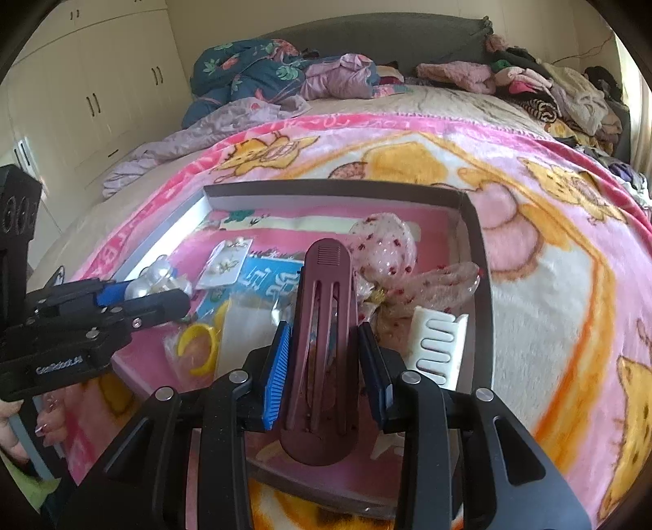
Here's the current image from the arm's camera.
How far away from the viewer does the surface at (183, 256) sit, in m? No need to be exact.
0.25 m
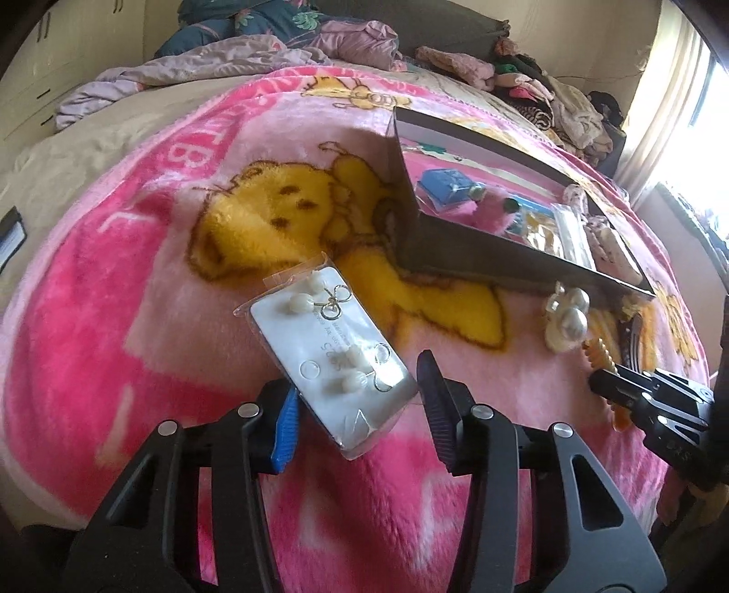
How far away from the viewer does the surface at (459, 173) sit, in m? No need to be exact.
0.21 m
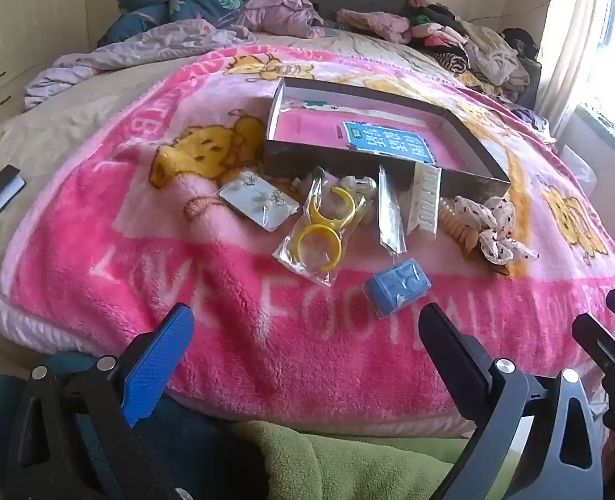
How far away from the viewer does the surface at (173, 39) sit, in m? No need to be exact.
0.67 m
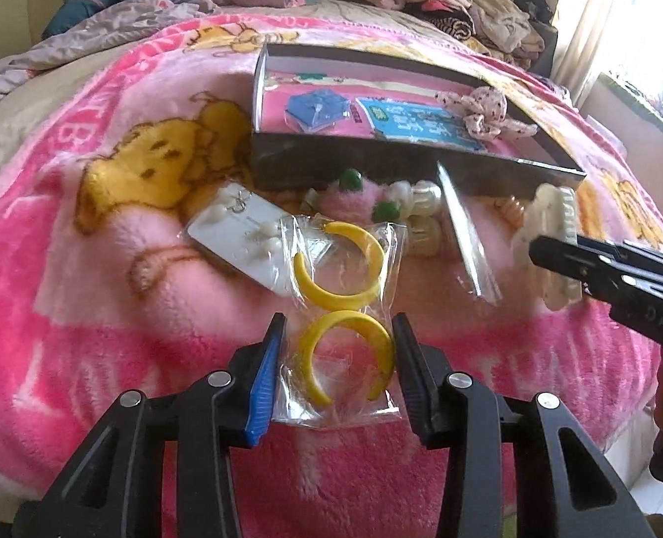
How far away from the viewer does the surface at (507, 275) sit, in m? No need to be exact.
0.18 m
